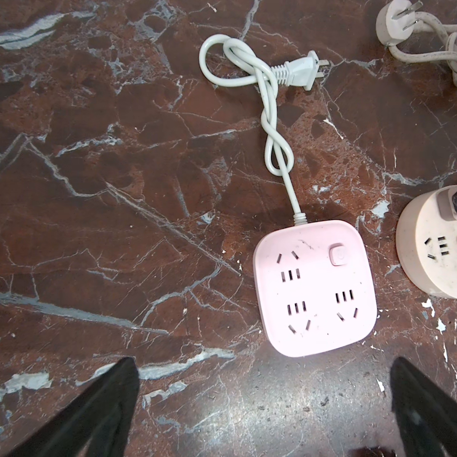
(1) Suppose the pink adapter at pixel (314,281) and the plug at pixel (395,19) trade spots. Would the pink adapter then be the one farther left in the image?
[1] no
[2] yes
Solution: [1]
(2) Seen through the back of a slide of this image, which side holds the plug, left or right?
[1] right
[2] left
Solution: [2]
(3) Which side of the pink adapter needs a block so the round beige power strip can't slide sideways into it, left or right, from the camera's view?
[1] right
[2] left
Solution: [1]
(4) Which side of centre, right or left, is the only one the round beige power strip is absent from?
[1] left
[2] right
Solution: [1]
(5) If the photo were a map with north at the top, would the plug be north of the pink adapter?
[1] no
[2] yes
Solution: [2]
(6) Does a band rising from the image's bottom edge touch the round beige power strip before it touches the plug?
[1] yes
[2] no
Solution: [1]
